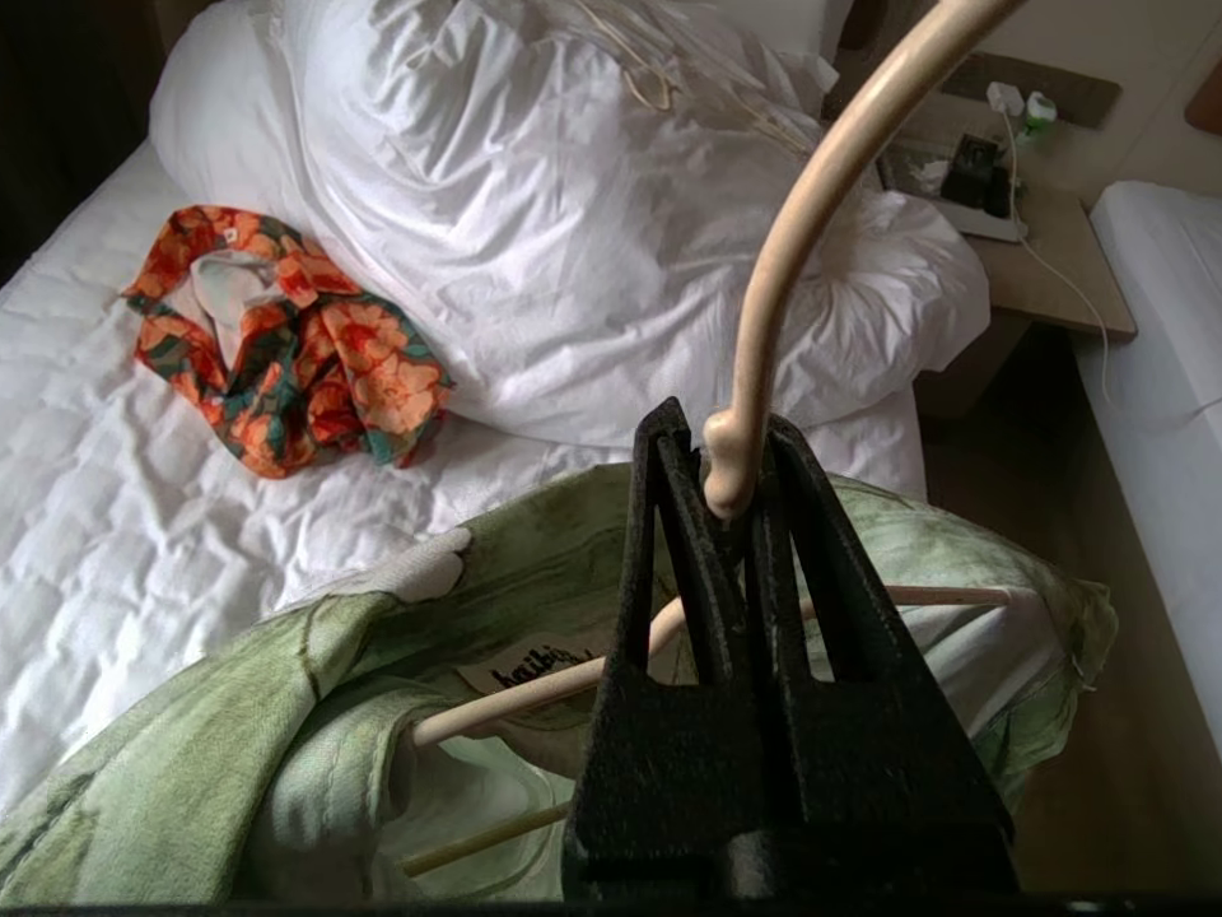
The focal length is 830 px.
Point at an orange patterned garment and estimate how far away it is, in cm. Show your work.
Pixel: (309, 373)
Endpoints: (216, 434), (341, 273)
Size in pixels = √((341 − 216)² + (434 − 273)²) = 204 px
True size ≈ 22.9 cm
Depth = focal length × true size ÷ size in pixels = 830 × 22.9 ÷ 204 = 93.2 cm
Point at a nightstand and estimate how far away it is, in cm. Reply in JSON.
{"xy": [1034, 297], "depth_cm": 150.2}
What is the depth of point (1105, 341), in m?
1.58
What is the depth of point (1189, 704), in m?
1.33
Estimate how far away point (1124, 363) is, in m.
1.53
